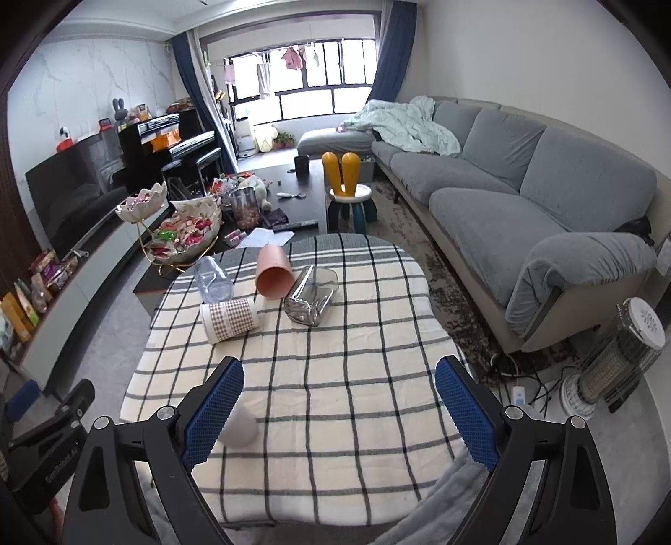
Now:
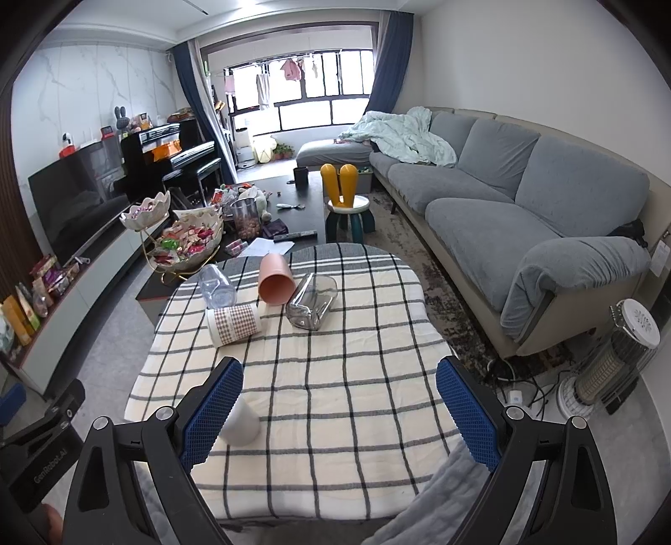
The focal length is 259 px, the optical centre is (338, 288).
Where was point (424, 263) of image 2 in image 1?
[427, 253]
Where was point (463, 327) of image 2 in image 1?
[466, 320]
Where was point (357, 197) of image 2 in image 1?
[359, 186]
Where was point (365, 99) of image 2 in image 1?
[367, 89]
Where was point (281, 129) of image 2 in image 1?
[282, 118]
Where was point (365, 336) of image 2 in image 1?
[367, 332]
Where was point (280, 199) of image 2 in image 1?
[280, 188]
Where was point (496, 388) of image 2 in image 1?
[499, 384]
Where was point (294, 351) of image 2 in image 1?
[293, 347]
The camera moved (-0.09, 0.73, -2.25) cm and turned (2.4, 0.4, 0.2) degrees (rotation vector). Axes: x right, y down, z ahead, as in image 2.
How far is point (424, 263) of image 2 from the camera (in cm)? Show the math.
Match in image 1: (427, 253)
Lens distortion: small
Corrected for the turn = (427, 253) rotated by (-2.4, -0.4, -0.2) degrees = (424, 264)
Shift in y = 264 - 263 = 1 px, too small to triangulate
Estimated depth ≈ 139.9 cm
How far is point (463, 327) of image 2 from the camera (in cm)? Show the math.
Match in image 1: (466, 320)
Lens distortion: too large to triangulate
Estimated depth ≈ 101.5 cm
